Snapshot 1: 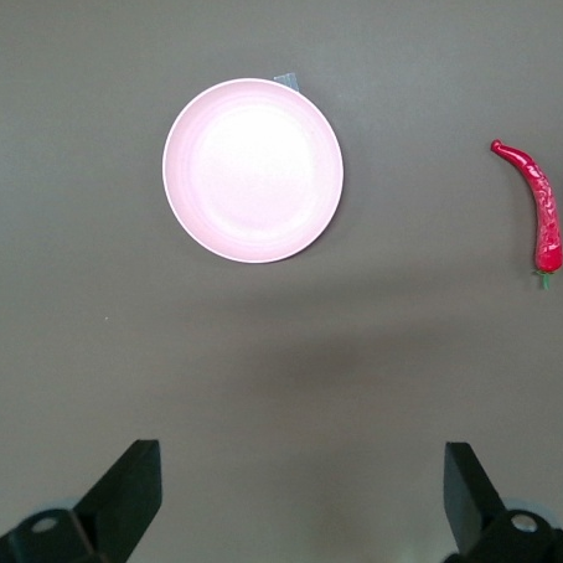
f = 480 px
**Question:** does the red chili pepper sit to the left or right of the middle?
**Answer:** Right.

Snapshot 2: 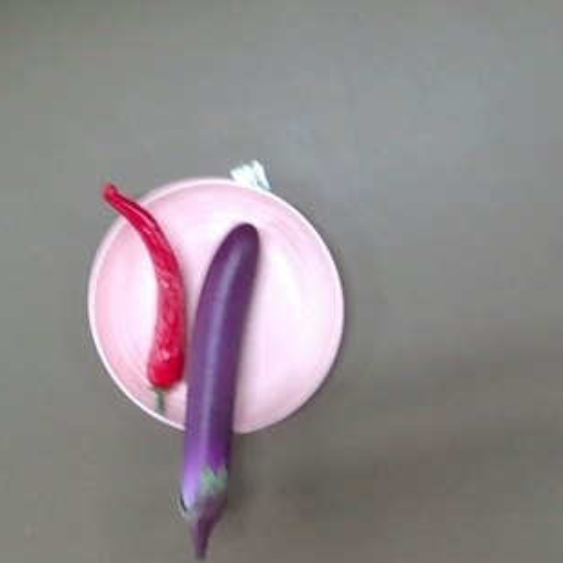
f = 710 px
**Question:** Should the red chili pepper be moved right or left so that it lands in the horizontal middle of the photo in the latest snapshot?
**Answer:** Right.

